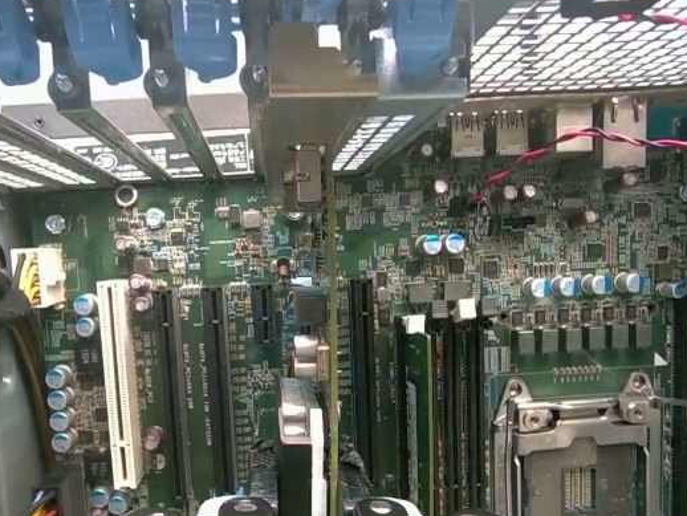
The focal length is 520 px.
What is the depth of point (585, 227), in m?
0.22
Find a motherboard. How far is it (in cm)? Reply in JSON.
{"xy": [507, 324], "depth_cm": 22.6}
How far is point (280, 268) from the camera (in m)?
0.22
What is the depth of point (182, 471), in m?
0.23
